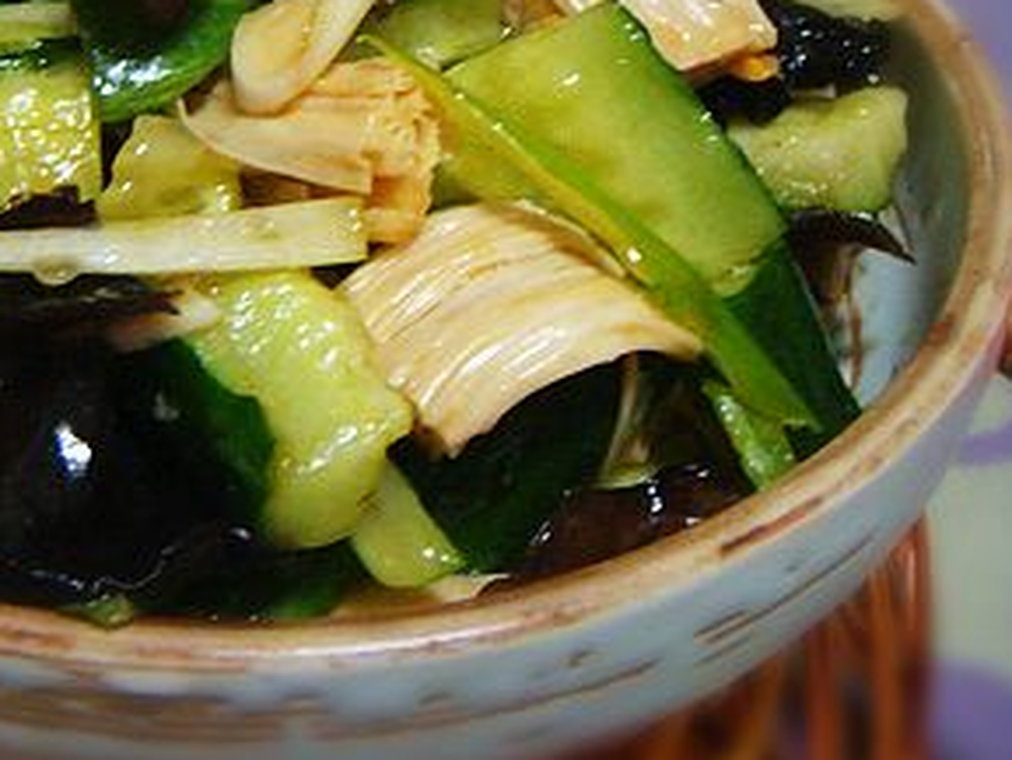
* **the mixed salad dish at 225,197 camera range:** 33 centimetres
* **the sliced cucumber at 614,225 camera range:** 33 centimetres
* **the chopped green onion at 173,243 camera range:** 32 centimetres
* **point 183,481 camera range:** 31 centimetres
* **point 187,82 camera range:** 33 centimetres
* **point 418,485 camera range:** 32 centimetres
* **point 1010,565 depth estimate:** 40 centimetres
* **the chopped green onion at 173,243 to point 1010,565 dist:** 16 centimetres
